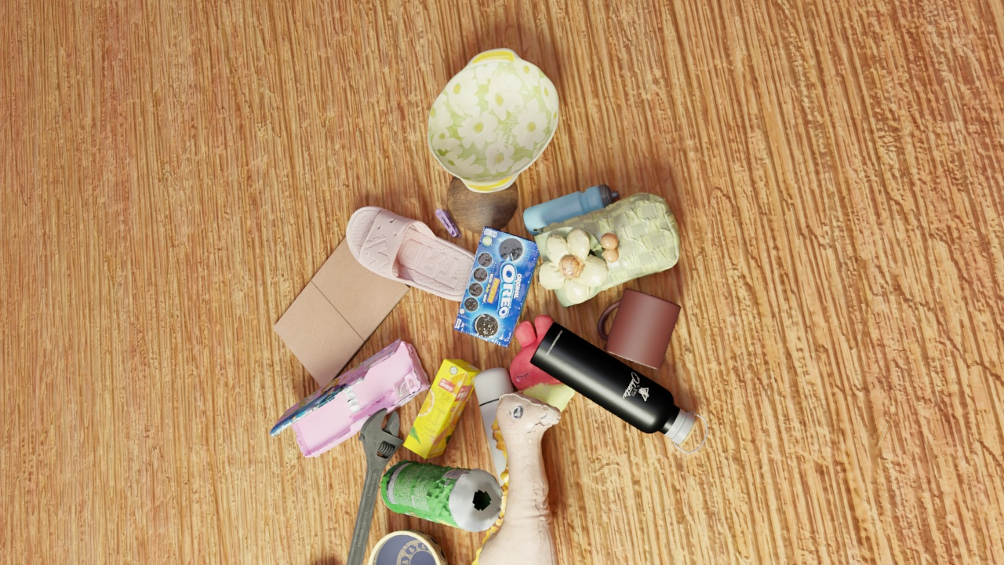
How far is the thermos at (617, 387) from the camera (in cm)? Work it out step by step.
Edges: (540, 340), (691, 432)
Actual size parallel to the image plane ≈ 21.9 cm
Apparent size = √((691 − 540)² + (432 − 340)²) = 177 px
Focal length ≈ 720 px
Depth = focal length × actual size / apparent size = 720 × 21.9 / 177 = 89.1 cm
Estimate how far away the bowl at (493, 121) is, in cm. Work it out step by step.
Edges: (540, 69), (442, 167)
Actual size parallel to the image plane ≈ 19.4 cm
Apparent size = √((540 − 442)² + (167 − 69)²) = 139 px
Depth = focal length × actual size / apparent size = 720 × 19.4 / 139 = 100.5 cm
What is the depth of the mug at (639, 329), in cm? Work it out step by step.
Edges: (599, 316), (670, 339)
Actual size parallel to the image plane ≈ 9.4 cm
Apparent size = √((670 − 599)² + (339 − 316)²) = 75 px
Depth = focal length × actual size / apparent size = 720 × 9.4 / 75 = 90.2 cm
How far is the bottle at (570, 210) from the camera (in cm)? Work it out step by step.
Edges: (526, 229), (618, 192)
Actual size parallel to the image plane ≈ 13.3 cm
Apparent size = √((618 − 526)² + (229 − 192)²) = 99 px
Depth = focal length × actual size / apparent size = 720 × 13.3 / 99 = 96.7 cm
